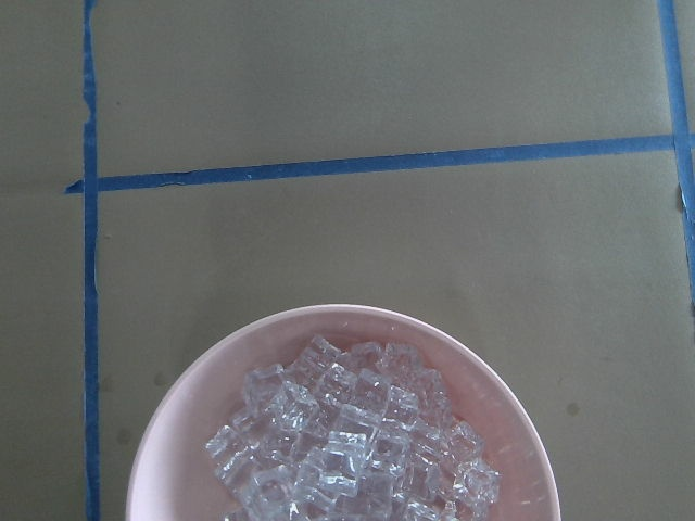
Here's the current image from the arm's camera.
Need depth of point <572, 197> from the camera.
about 0.336 m
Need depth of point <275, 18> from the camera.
about 0.359 m
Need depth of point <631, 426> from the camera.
about 0.323 m
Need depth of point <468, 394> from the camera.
about 0.282 m
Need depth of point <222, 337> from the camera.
about 0.343 m
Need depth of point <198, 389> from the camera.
about 0.263 m
